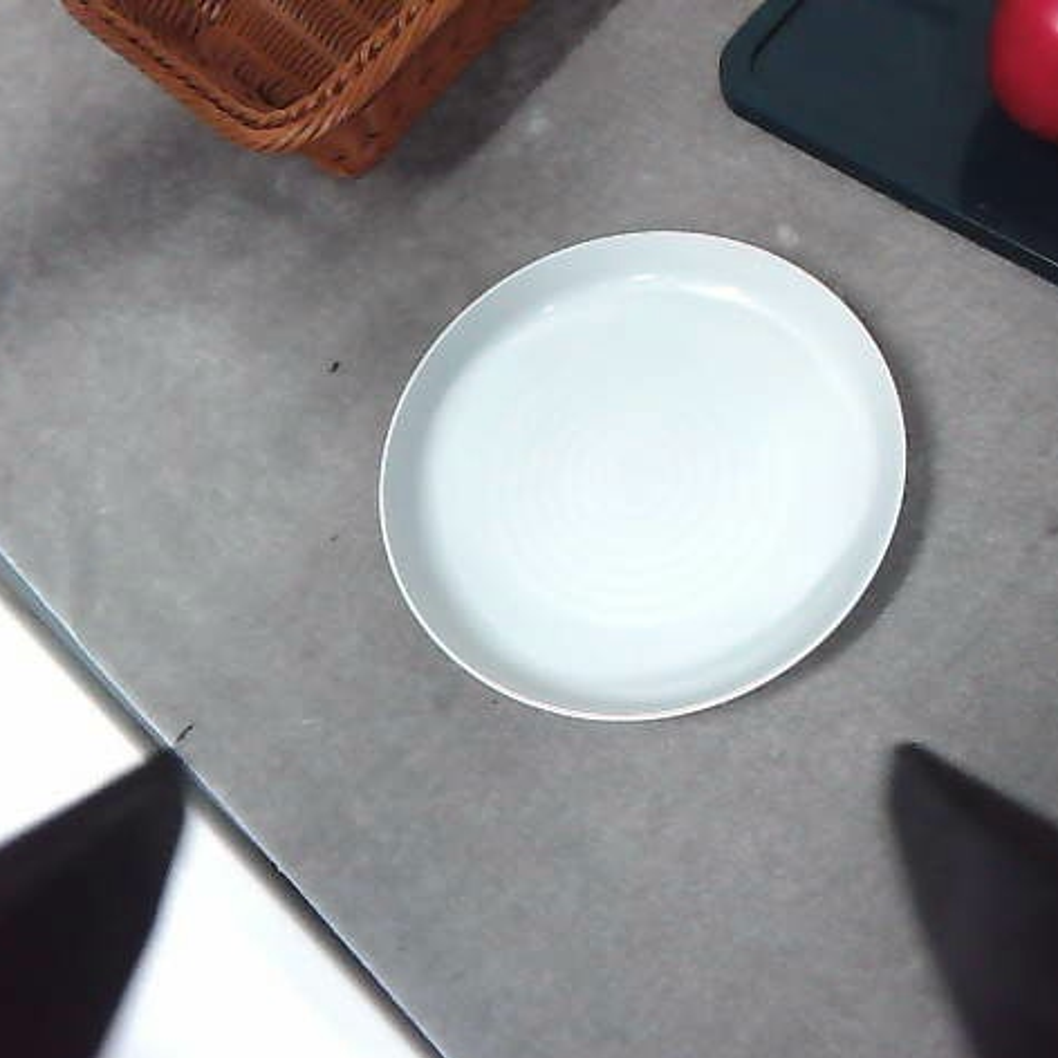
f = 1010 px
Please work out how wide the white plate is.
Answer:
18.4 cm.
